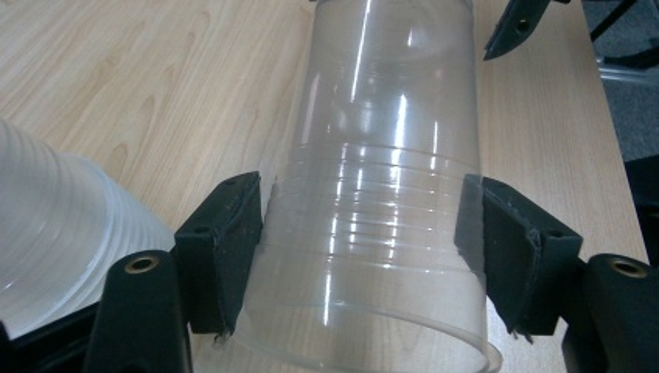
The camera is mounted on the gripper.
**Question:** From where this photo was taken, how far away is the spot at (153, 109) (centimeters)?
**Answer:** Somewhere near 27cm.

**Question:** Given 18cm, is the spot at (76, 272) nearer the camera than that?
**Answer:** Yep.

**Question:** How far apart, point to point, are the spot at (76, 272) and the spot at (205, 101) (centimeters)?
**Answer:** approx 19cm

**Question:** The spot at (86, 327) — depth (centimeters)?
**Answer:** Maybe 6cm.

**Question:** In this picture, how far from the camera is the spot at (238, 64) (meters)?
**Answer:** Approximately 0.29m.

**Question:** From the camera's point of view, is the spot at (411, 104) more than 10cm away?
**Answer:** Nope.

